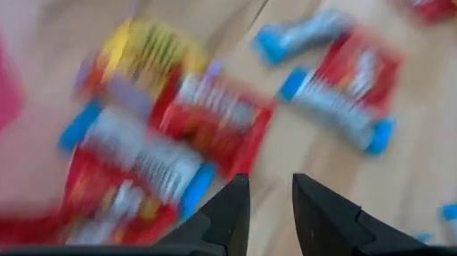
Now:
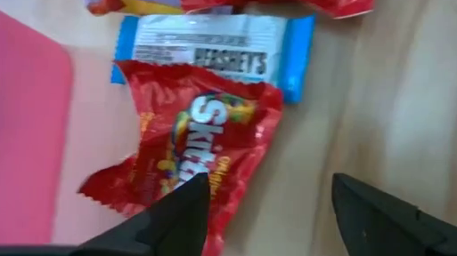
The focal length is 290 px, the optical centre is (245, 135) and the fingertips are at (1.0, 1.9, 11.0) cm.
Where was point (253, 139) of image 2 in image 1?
[149, 229]
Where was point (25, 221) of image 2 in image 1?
out of view
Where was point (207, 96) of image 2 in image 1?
[133, 185]
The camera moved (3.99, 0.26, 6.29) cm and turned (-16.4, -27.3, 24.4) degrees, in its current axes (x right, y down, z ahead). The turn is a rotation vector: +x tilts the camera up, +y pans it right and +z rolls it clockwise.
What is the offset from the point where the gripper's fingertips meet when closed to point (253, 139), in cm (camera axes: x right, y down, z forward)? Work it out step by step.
Same point in image 1: (149, 229)
Lens distortion: small
Without the rotation = (149, 229) rotated by (16.4, 27.3, -24.4) degrees = (316, 143)
Disparity in x = 316 − 253 = 63 px
Pixels from centre = 316 − 245 = 71 px
Depth = (focal length × move right − pixels from centre × move ahead) / disparity = (290 × 3.99 − 71 × 6.29) / 63 = (1157.1 − 446.59) / 63 = 710.51 / 63 = 11.3 cm
Right of the camera = (x − centre x) × depth / focal length = (253 − 245) × 11.3 / 290 = 0.3 cm
Down from the camera = (y − centre y) × depth / focal length = (139 − 135) × 11.3 / 290 = 0.2 cm
From the fingertips = (right, down, depth) − fingertips = (0.3, 0.2, 11.3) − (1.0, 1.9, 11.0) = (-0.7, -1.7, 0.3) cm
If I closed now, would that point be between the fingertips? maybe
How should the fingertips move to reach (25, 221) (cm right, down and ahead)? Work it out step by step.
Same point in image 1: out of view, so can't triangulate
Depth by eye ≈ 13.8 cm
Right of the camera ≈ -10.7 cm
Down from the camera ≈ 4.2 cm
From the fingertips = (right, down, depth) − fingertips = (-10.7, 4.2, 13.8) − (1.0, 1.9, 11.0) = (-11.7, 2.3, 2.8) cm
If I closed now, would that point be between the fingertips? no
